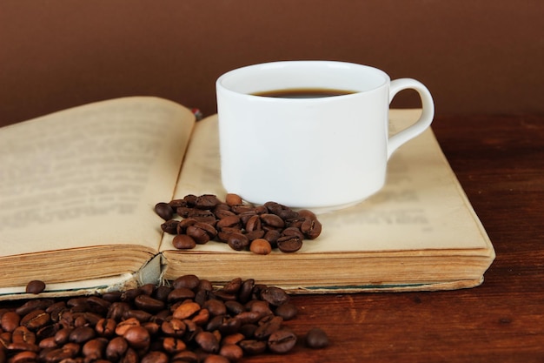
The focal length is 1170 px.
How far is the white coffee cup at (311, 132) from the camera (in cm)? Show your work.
Edge pixels: (217, 117), (434, 117)
True size ≈ 9.7 cm
Size in pixels = 434 - 217 = 217 px
Depth = focal length * true size / size in pixels = 1170 * 9.7 / 217 = 52.3 cm
